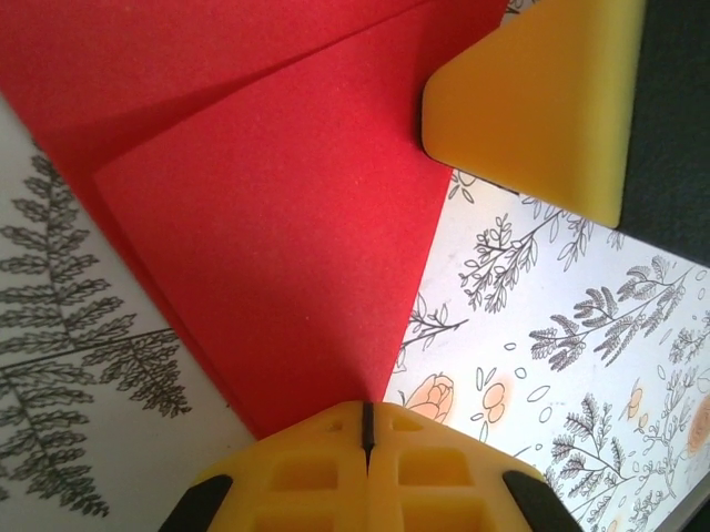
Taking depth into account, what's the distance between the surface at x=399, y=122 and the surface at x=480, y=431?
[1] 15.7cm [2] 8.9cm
2

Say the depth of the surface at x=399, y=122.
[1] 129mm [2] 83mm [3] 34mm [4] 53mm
2

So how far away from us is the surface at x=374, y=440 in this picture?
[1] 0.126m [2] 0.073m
2

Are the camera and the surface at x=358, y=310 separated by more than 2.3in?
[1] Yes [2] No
1

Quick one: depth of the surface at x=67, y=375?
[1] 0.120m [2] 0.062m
2

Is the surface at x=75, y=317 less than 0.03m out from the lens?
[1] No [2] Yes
1

